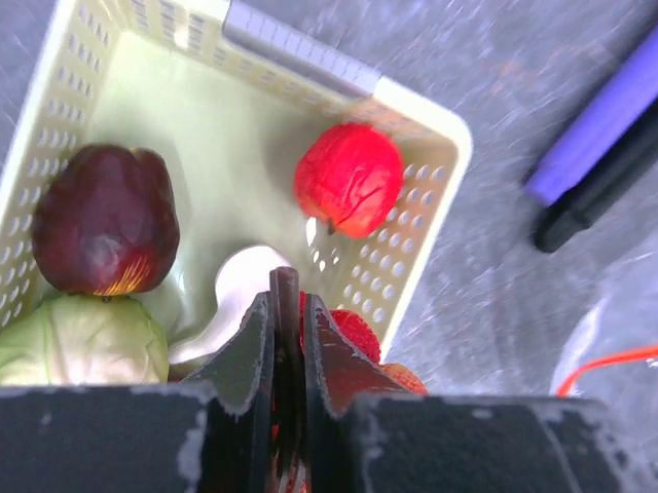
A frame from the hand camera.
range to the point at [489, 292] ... 37.4 centimetres
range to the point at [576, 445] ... 3.2 centimetres
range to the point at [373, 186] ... 25.3 centimetres
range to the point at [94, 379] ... 20.1 centimetres
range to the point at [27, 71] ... 24.6 centimetres
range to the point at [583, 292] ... 40.4 centimetres
